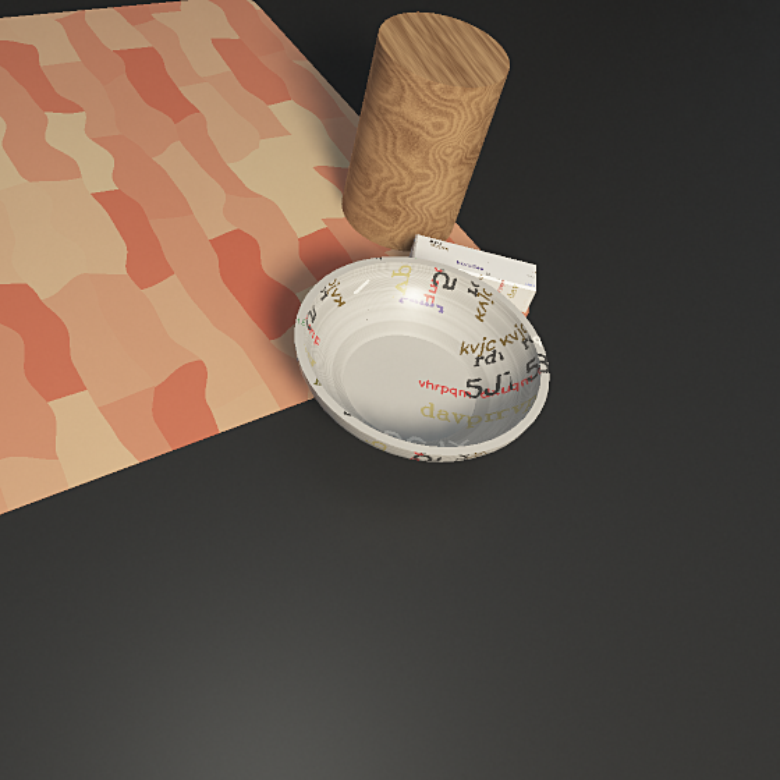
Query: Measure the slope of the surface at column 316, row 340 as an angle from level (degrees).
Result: 50
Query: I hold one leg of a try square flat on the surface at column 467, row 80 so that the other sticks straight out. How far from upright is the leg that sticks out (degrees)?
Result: 1
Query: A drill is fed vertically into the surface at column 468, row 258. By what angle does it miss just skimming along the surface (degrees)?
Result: 90
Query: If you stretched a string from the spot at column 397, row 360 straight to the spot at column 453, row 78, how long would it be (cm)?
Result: 10
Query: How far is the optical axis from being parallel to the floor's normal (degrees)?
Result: 41
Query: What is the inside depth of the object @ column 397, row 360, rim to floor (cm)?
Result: 2
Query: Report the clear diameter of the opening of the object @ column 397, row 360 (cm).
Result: 8
